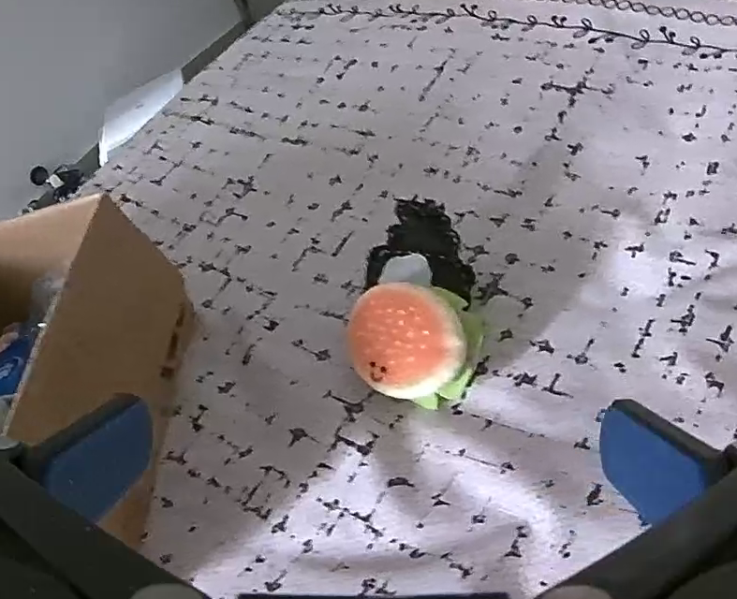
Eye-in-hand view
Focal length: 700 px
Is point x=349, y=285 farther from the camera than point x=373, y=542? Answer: Yes.
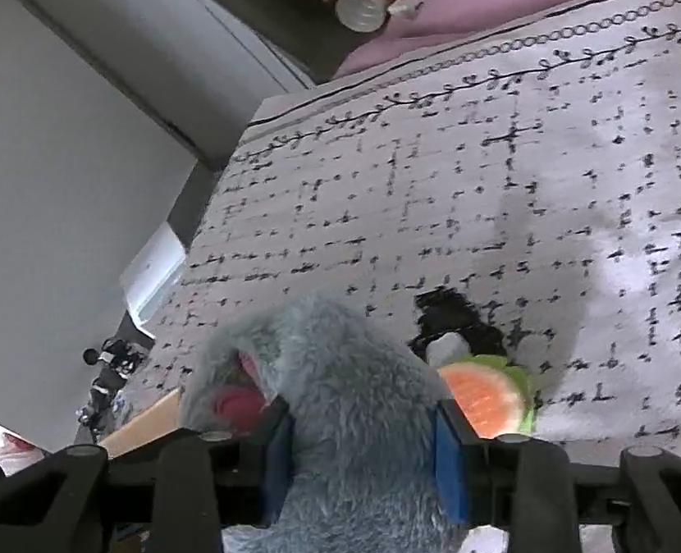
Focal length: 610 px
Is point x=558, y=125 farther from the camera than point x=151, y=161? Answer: No.
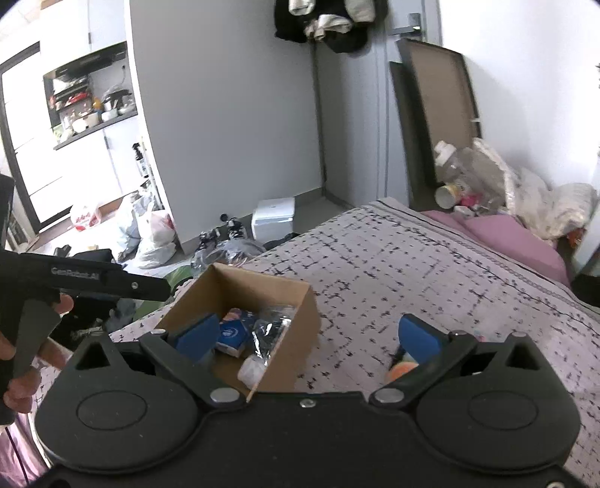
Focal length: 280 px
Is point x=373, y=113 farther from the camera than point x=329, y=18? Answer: Yes.
